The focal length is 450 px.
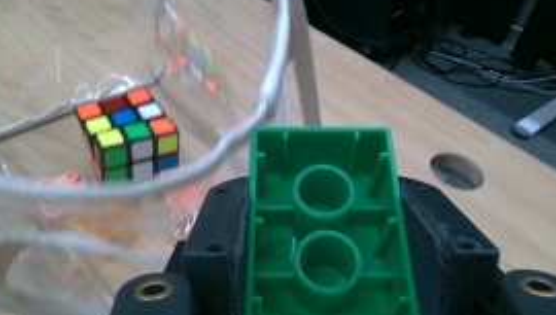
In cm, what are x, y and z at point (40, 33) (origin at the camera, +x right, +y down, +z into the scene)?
(-26.1, -13.5, 50.0)

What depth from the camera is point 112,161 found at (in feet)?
0.99

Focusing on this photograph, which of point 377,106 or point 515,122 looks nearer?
point 377,106

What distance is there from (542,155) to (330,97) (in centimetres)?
132.8

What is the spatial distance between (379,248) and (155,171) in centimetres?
26.2

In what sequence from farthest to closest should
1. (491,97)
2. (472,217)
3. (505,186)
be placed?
(491,97) → (505,186) → (472,217)

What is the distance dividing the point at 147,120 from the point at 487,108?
1626 mm

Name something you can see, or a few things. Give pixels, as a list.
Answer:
- green brick (328, 237)

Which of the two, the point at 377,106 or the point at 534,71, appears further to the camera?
the point at 534,71

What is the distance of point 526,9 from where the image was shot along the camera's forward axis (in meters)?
1.97

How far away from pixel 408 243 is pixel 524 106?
1892 mm

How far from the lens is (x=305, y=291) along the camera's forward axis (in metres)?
0.08

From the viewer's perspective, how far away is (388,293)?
0.09 m

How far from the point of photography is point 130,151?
306 millimetres

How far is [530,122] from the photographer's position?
1576 mm

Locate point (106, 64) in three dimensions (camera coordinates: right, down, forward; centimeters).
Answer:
(-17.7, -9.5, 46.9)

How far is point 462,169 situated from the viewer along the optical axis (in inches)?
16.19

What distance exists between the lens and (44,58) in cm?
46.6
